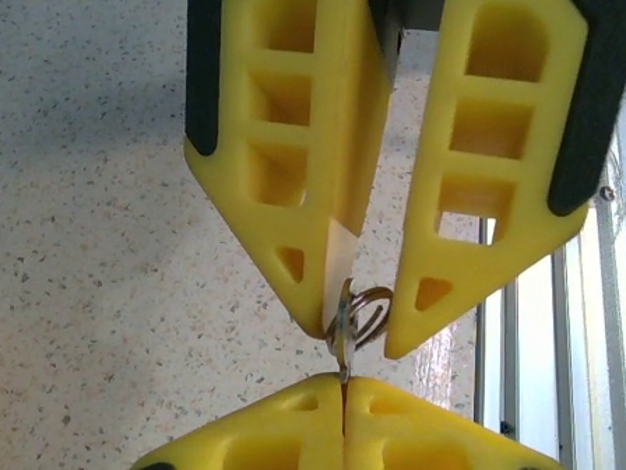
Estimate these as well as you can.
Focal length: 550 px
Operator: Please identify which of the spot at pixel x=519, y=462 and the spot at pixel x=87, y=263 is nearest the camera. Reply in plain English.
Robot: The nearer one is the spot at pixel x=519, y=462.
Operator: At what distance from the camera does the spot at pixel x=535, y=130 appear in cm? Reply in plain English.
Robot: Roughly 7.4 cm.
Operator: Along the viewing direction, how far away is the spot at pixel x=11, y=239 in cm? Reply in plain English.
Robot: About 27.5 cm from the camera.
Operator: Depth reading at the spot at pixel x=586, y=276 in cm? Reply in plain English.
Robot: It's 30.3 cm away.
